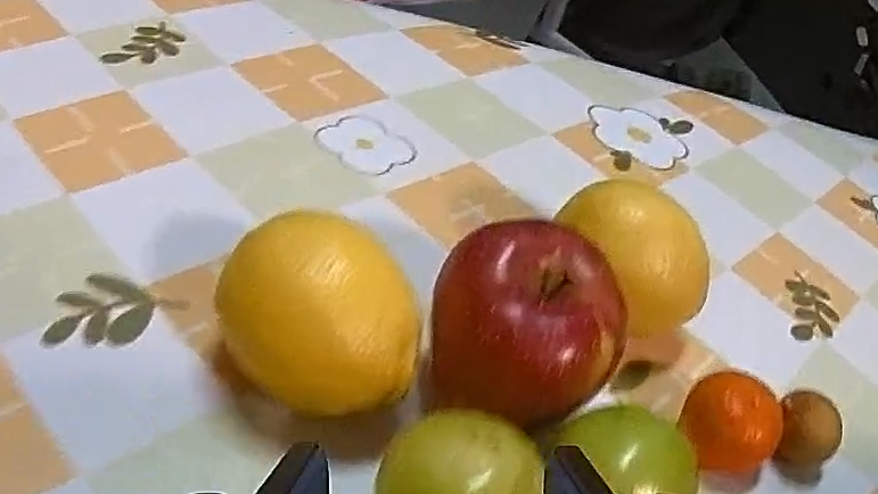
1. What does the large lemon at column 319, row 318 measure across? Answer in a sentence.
From the image, the width of the large lemon at column 319, row 318 is estimated at 5.6 cm.
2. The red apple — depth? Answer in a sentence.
The depth of the red apple is 23.7 cm.
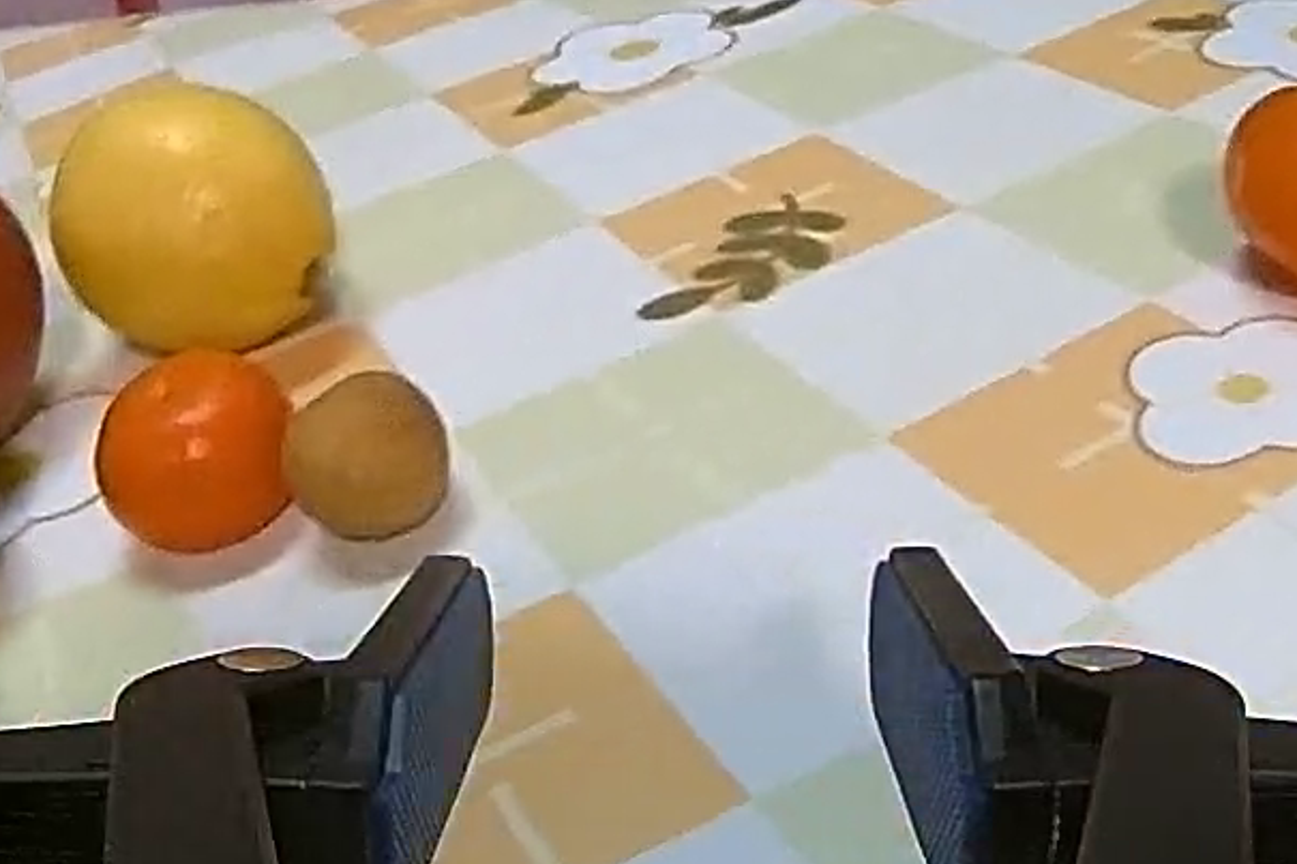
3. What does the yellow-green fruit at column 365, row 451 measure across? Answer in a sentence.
From the image, the width of the yellow-green fruit at column 365, row 451 is estimated at 2.7 cm.
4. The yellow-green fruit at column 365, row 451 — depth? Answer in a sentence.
The depth of the yellow-green fruit at column 365, row 451 is 24.8 cm.
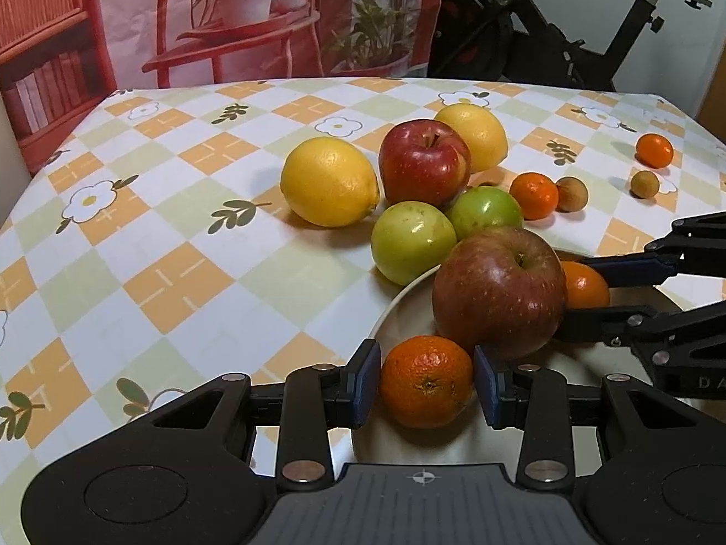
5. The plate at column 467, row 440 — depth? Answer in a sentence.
The depth of the plate at column 467, row 440 is 17.0 cm.
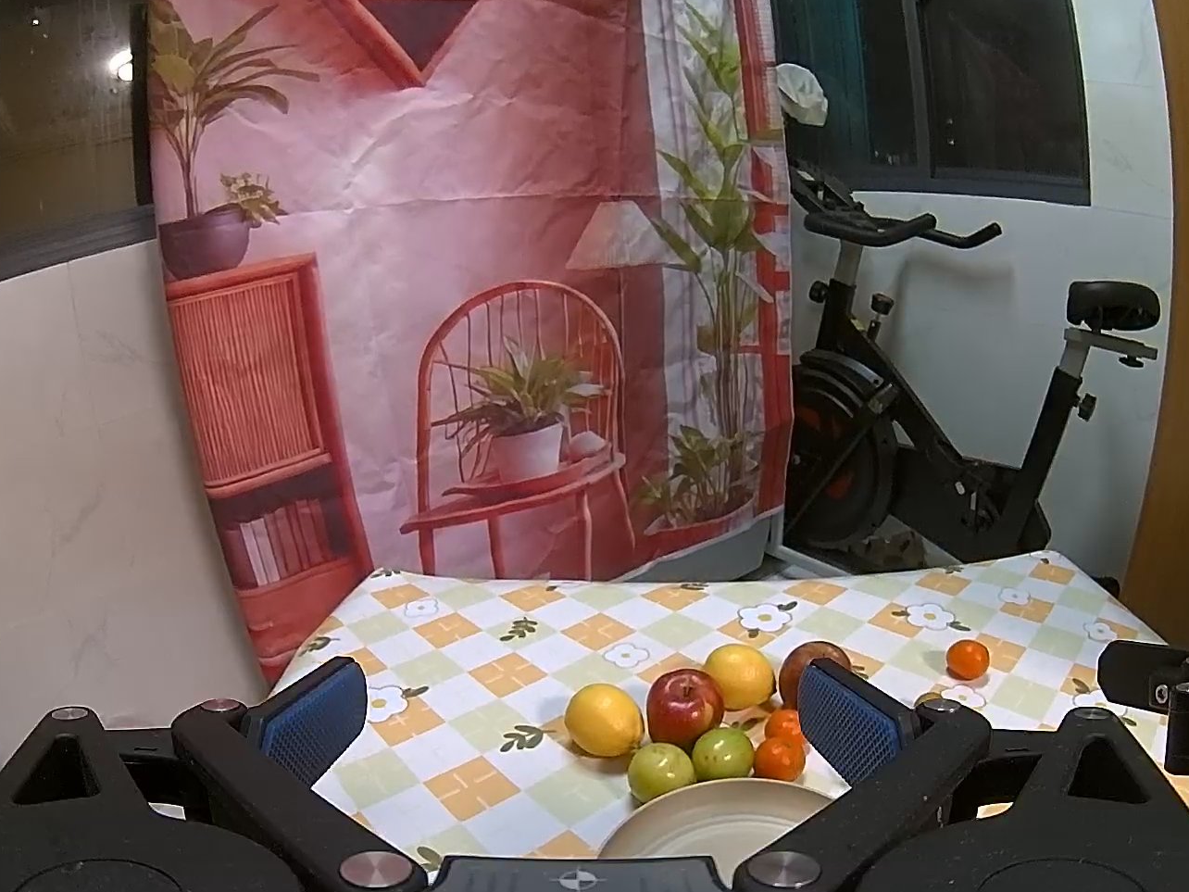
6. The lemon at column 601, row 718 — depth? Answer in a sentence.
The depth of the lemon at column 601, row 718 is 50.6 cm.
